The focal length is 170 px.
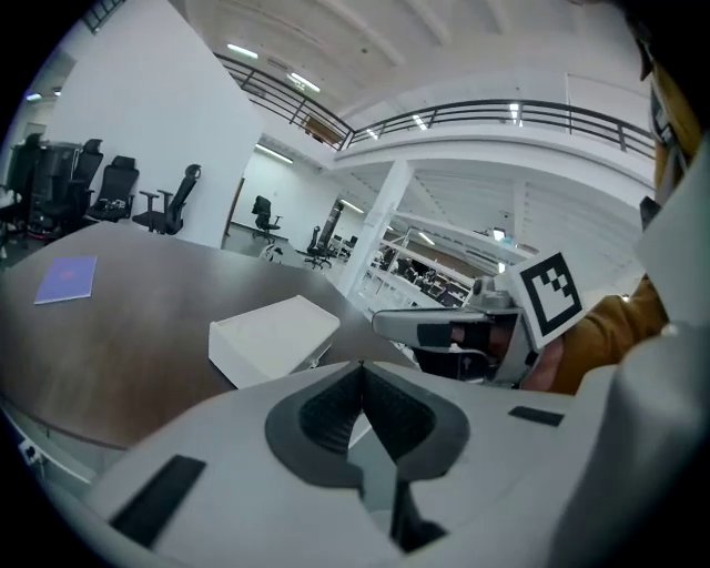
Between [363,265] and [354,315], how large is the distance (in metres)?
1.916

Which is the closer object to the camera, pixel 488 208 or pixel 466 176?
pixel 466 176

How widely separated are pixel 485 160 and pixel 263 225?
16.234 ft

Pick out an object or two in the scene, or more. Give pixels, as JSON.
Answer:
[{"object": "railed mezzanine", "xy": [499, 112]}]

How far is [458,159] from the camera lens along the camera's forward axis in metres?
1.569

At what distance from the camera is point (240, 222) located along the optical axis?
4386 millimetres

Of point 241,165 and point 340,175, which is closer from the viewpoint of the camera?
point 241,165

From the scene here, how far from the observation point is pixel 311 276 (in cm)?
90.9

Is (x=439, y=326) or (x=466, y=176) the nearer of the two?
(x=439, y=326)

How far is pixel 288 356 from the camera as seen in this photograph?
24.7 cm

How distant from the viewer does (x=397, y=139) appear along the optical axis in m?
2.202

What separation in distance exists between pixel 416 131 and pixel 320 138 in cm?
316.3

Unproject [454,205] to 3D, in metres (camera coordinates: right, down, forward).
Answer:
(2.266, -1.773, 3.405)

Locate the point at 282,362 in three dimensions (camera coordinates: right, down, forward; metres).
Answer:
(-0.115, 0.124, 0.229)

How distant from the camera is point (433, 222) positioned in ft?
6.022

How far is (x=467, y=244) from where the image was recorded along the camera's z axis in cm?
189.7

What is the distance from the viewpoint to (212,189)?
1.736m

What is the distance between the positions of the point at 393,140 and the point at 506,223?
2760 mm
